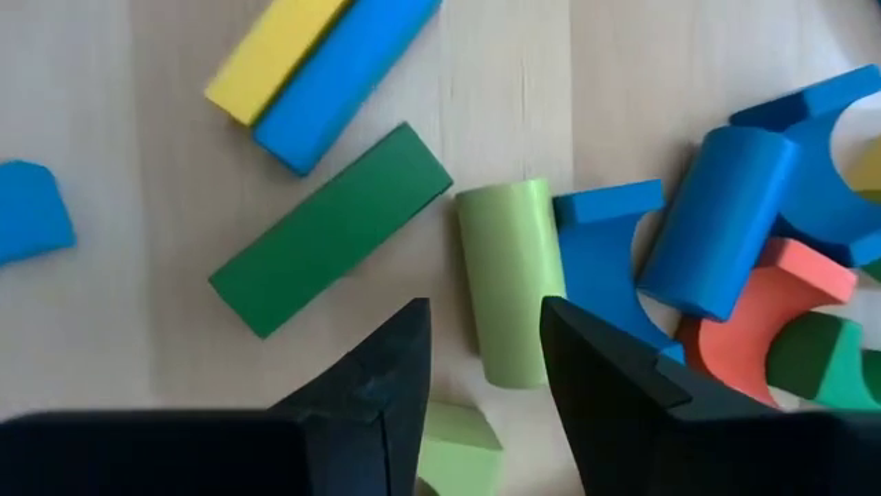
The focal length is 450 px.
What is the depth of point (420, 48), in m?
0.15
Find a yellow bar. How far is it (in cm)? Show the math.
Position in the image: (295, 21)
Opposite edges: (252, 29), (298, 64)
Size in the image = sqrt((298 - 252)^2 + (64 - 29)^2) = 58 px
Actual size ≈ 1.4 cm
Depth = focal length * actual size / size in the image = 450 * 1.4 / 58 = 10.9 cm
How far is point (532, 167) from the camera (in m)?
0.16
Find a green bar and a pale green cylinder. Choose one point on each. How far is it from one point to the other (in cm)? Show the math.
Green bar: pixel (325, 236), depth ≈ 13.0 cm
Pale green cylinder: pixel (505, 211), depth ≈ 12.8 cm
Difference in the image plane ≈ 5.3 cm
Depth difference = 13.0 - 12.8 = 0.2 cm
Distance = sqrt(difference in the image plane^2 + depth difference^2) = sqrt(5.3^2 + 0.2^2) = 5.3 cm
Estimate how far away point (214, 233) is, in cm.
13.8
